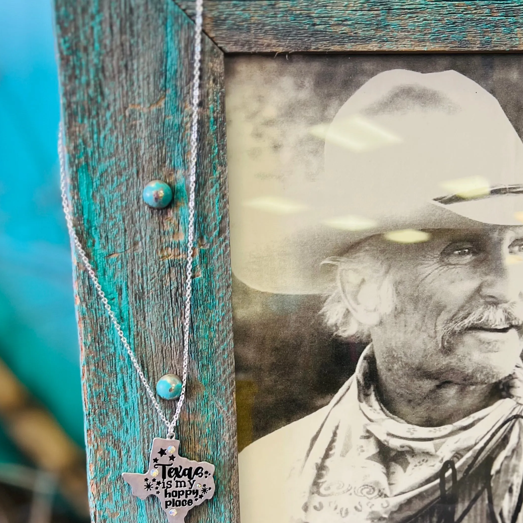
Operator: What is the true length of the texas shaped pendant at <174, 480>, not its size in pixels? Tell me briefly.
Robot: Probably 4.2 centimetres.
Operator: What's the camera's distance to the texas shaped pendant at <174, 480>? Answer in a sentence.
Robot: The depth is 35.1 centimetres.
